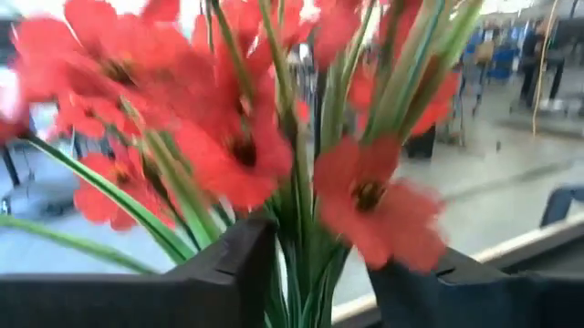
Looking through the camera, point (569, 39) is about 3.83m away.
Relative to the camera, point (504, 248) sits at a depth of 0.42m.
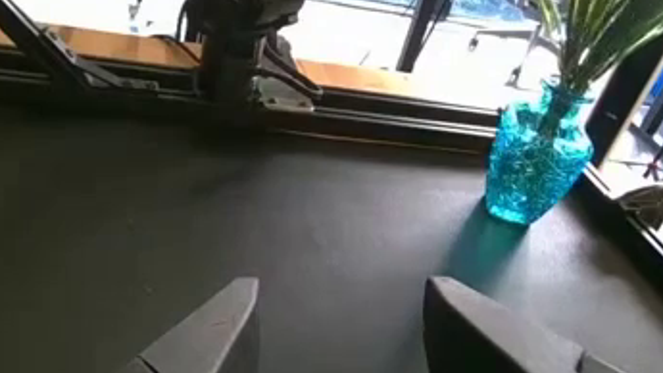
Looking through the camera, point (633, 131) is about 3.23m away.
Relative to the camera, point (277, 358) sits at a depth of 0.37m.
